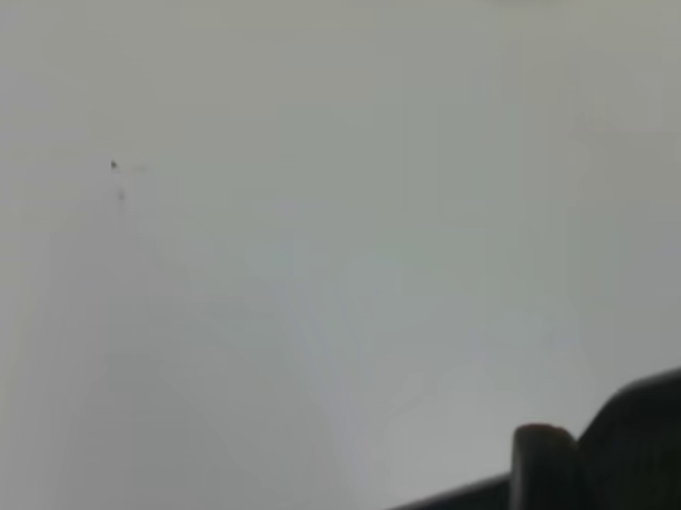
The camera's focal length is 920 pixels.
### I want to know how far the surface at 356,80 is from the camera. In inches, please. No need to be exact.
23 inches.

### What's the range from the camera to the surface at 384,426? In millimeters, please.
Looks like 491 millimeters.

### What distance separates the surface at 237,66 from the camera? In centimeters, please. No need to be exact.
Somewhere near 59 centimeters.

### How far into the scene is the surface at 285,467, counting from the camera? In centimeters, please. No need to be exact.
The camera is 48 centimeters from the surface at 285,467.

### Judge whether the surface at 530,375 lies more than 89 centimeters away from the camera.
No

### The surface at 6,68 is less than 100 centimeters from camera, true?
Yes

